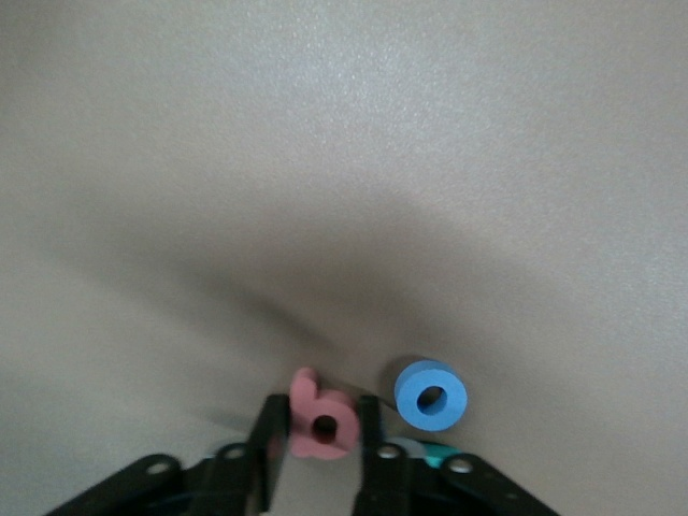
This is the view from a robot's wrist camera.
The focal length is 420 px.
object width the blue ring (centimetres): 2.6
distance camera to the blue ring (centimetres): 14.5
